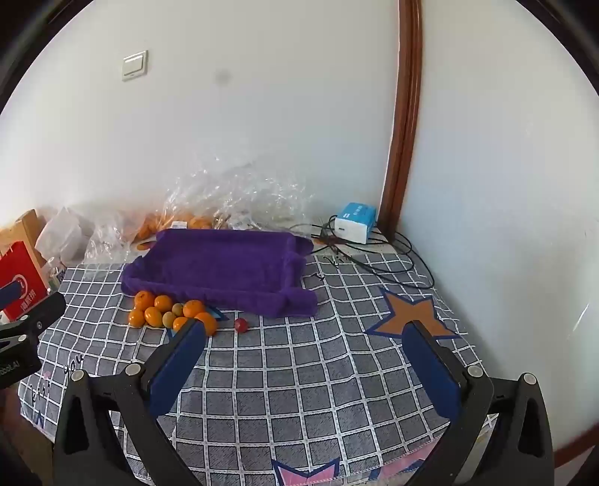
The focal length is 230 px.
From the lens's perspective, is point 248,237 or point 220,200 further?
point 220,200

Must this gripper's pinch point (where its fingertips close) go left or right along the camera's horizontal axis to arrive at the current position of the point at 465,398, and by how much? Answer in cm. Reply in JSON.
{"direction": "right", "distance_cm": 5.3}

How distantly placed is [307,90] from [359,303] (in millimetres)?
560

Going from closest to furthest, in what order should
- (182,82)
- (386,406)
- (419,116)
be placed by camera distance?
(386,406) < (182,82) < (419,116)

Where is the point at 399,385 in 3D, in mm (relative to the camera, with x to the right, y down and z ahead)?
(138, 189, 273)

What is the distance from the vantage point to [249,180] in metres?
0.600

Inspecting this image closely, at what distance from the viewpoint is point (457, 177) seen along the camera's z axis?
428 millimetres

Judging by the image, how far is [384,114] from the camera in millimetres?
579

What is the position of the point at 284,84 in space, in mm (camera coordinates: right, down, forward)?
(-53, -462, 500)

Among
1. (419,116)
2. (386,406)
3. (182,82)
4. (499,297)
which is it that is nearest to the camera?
(386,406)

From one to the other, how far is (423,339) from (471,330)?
46.0 cm

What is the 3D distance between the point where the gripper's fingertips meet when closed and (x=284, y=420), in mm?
205

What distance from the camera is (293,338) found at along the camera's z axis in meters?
0.348

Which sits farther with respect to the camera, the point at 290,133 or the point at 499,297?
the point at 290,133

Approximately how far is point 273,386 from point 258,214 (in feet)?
1.440

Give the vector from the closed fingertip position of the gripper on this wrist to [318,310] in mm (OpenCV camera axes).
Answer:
(23, 60, 267)

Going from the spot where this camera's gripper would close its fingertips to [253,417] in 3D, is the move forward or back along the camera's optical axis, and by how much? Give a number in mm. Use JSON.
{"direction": "forward", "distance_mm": 107}

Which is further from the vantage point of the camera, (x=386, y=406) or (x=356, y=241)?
(x=356, y=241)

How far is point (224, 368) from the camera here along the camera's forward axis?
290 mm

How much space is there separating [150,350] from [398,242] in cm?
67.3

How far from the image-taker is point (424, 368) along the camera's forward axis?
0.268ft

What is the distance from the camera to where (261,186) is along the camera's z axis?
22.94 inches

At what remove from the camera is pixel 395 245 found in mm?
638

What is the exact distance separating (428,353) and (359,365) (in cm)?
24.9

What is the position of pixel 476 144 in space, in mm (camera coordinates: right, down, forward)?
(364, -234, 345)

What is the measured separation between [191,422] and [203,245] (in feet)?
1.337

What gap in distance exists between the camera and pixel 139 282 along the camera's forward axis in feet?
1.182
